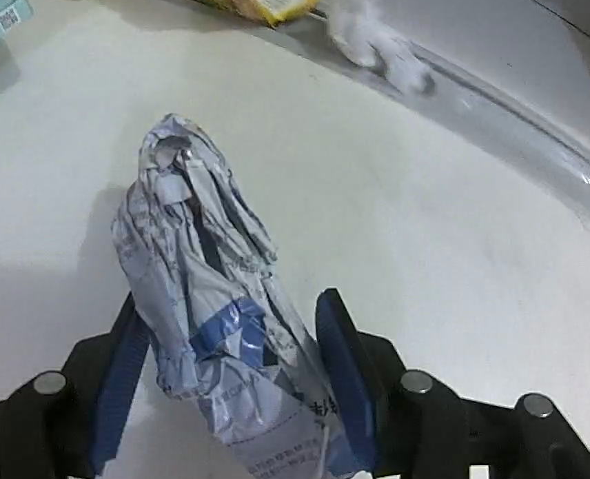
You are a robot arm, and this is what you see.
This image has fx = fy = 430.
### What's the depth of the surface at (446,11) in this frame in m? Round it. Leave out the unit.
0.26

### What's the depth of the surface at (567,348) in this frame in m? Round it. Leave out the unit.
0.17

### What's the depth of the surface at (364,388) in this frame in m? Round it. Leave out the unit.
0.08

